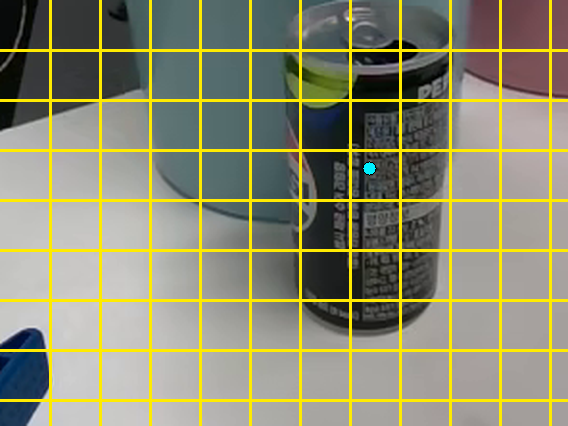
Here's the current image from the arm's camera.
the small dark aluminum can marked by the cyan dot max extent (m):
0.11
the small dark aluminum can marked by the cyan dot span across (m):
0.05
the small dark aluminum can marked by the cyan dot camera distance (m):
0.23
